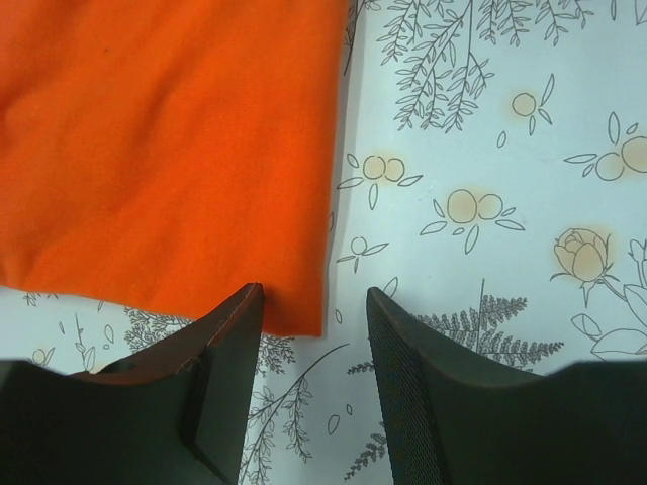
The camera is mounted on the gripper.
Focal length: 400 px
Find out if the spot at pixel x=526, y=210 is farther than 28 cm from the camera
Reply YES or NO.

NO.

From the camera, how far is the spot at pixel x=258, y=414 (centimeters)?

16.7

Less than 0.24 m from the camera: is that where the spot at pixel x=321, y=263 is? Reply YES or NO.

YES.

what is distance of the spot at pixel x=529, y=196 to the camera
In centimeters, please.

14.3

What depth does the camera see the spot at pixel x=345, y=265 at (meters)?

0.159

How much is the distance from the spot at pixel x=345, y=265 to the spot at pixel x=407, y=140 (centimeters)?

5.4

